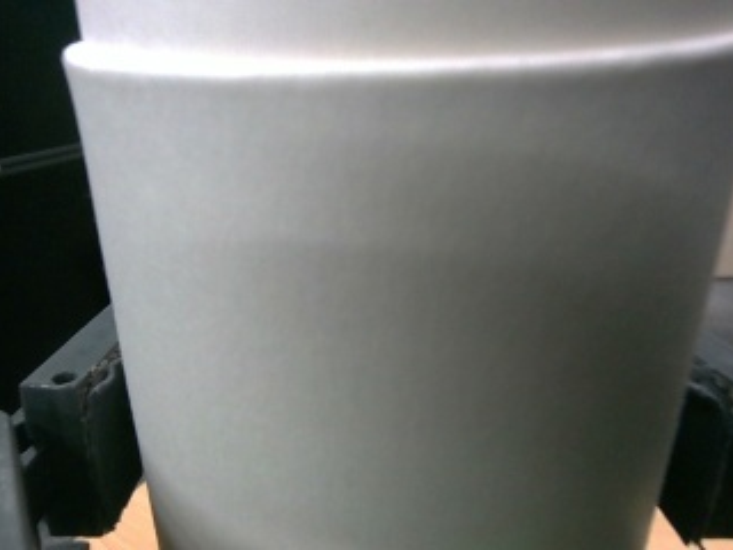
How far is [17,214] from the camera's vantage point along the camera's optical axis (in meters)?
1.155

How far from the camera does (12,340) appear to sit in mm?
1160

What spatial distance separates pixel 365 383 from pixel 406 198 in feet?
0.060

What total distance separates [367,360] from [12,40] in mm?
1476

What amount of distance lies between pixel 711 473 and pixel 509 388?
4.3cm

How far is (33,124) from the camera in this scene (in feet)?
3.837

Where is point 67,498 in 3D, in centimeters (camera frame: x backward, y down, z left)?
(-6.6, 3.1, 4.1)

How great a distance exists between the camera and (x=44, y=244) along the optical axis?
120.8cm

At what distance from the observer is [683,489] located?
0.076 meters

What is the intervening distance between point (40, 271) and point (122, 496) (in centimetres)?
137.9

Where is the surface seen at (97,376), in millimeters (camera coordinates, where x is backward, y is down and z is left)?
(-67, 14, 37)

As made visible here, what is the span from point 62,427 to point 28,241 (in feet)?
4.522

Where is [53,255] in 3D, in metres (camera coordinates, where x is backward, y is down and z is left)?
(-1.226, -0.050, 0.806)

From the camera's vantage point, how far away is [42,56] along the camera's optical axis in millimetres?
1169

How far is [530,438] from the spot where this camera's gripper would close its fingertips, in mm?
64

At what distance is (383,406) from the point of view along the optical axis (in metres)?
0.049

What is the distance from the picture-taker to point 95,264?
1.321m

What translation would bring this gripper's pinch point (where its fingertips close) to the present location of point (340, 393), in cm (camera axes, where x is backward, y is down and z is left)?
(6.4, 0.5, 0.4)

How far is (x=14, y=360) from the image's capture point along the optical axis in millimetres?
1169
